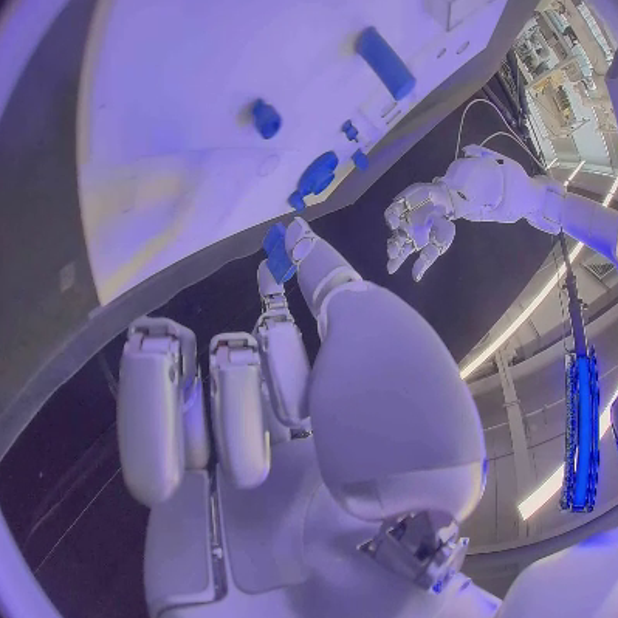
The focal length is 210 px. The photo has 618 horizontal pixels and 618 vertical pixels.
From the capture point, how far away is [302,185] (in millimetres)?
246

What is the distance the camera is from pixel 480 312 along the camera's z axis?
1.035m

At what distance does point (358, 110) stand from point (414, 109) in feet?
0.621

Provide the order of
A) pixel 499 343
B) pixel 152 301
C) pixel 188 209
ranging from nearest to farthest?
pixel 188 209 < pixel 152 301 < pixel 499 343

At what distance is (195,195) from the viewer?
13.3cm

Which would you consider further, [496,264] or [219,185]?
[496,264]

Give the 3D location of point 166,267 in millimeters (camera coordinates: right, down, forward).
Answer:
(-141, -33, 179)

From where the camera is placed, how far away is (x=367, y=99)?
0.555ft

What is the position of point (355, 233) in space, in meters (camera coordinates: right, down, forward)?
(0.216, -0.287, 0.941)

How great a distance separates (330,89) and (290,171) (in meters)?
0.097

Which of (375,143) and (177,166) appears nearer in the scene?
(177,166)

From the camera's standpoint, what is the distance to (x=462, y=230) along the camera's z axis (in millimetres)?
903

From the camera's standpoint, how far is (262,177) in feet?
0.600

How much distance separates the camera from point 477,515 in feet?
4.817

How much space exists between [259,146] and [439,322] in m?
1.243

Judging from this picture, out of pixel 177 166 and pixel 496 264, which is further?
pixel 496 264

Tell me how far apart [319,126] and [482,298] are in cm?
135.0

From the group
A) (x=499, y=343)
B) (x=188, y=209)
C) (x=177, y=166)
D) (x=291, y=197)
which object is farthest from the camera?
(x=499, y=343)

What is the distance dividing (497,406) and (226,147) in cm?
317.1

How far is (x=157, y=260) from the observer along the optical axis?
0.516ft

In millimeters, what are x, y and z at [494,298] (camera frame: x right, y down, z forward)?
(1176, -61, 999)

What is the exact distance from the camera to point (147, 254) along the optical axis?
0.454 feet

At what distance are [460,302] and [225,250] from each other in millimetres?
1261
